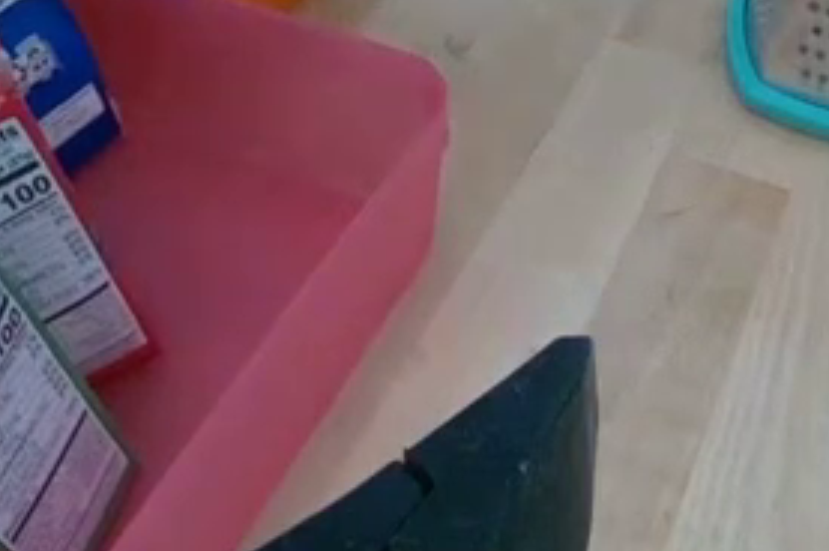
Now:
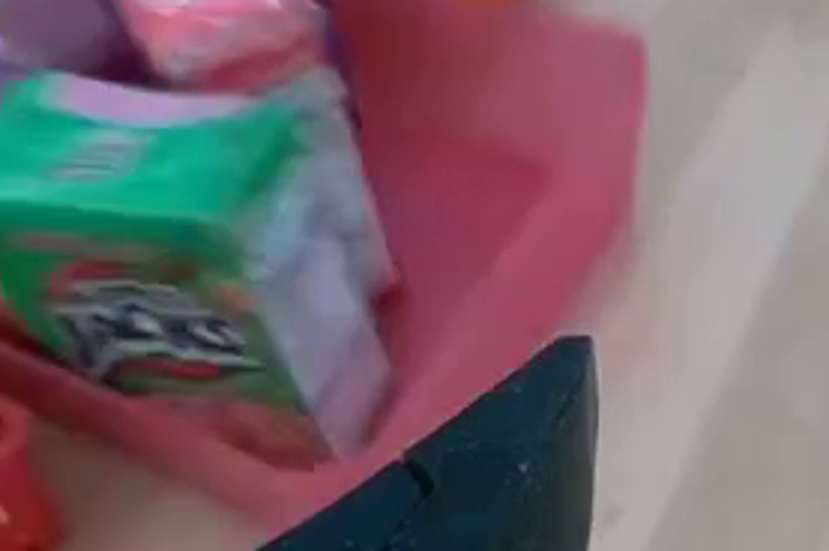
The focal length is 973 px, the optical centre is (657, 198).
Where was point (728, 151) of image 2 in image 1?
[547, 183]
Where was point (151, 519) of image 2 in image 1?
out of view
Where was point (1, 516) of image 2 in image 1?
out of view
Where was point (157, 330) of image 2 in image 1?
out of view
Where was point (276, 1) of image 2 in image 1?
out of view
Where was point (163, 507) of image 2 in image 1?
out of view
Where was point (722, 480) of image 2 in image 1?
out of view
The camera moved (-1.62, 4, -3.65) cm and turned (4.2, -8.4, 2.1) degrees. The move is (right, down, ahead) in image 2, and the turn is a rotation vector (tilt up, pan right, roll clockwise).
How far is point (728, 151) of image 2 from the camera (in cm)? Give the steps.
In image 1: (547, 183)
Lens distortion: small
With the camera's turn undone = (547, 183) rotated by (-4.2, 8.4, -2.1) degrees = (691, 256)
Disparity in y = 256 - 151 = 105 px
Pixels from centre = 256 - 198 = 58 px
Depth = (focal length × move down - pixels from centre × move ahead) / disparity = (973 × 4 - 58 × (-3.65)) / 105 = (3892 - (-211.7)) / 105 = 4103.7 / 105 = 39.1 cm
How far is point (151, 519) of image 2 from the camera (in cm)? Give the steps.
In image 1: out of view, so can't triangulate
Depth by eye ≈ 28.4 cm
